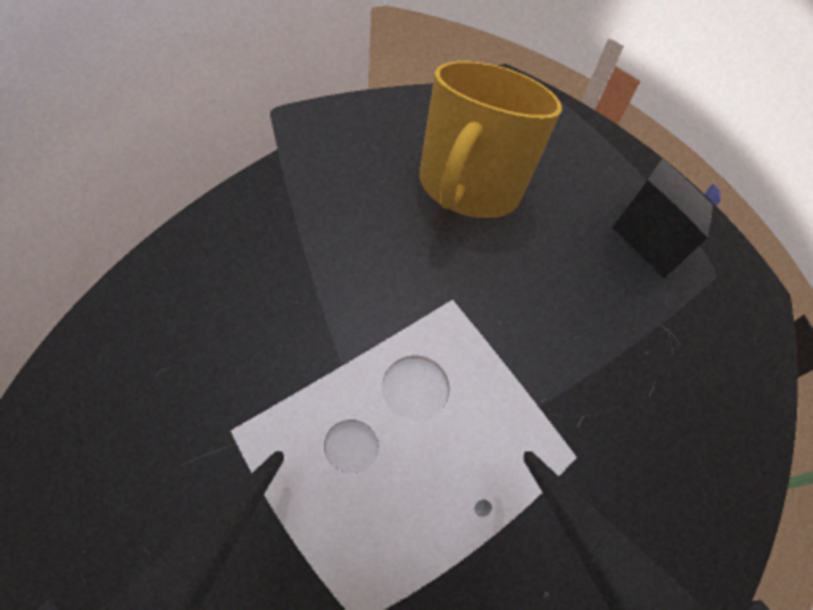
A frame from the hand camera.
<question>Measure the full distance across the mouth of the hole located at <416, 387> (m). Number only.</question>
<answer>0.03</answer>
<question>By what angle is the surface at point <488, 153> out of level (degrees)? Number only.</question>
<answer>90</answer>
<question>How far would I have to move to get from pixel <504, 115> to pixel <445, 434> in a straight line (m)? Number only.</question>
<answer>0.18</answer>
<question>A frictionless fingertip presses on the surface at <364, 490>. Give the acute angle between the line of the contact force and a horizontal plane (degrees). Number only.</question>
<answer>90</answer>
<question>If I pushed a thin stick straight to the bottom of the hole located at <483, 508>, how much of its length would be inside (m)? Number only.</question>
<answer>0.01</answer>
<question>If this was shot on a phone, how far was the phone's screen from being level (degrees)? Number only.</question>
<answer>29</answer>
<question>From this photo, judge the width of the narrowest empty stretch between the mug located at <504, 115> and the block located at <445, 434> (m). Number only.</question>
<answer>0.06</answer>
